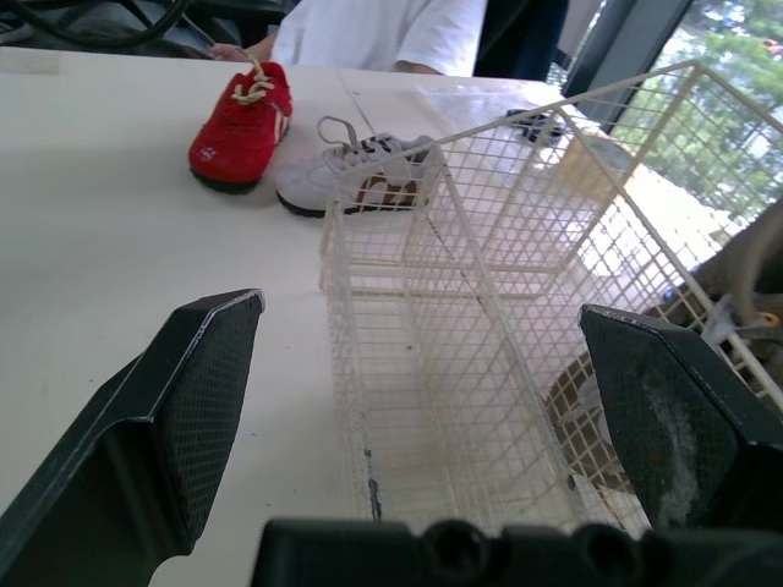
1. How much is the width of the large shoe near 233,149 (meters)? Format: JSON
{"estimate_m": 0.066}
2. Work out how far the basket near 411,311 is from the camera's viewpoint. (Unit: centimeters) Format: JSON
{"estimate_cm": 37.7}
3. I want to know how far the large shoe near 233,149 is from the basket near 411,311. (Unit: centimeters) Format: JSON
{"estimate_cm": 22.4}
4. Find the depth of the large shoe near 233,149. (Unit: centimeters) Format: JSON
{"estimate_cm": 43.6}
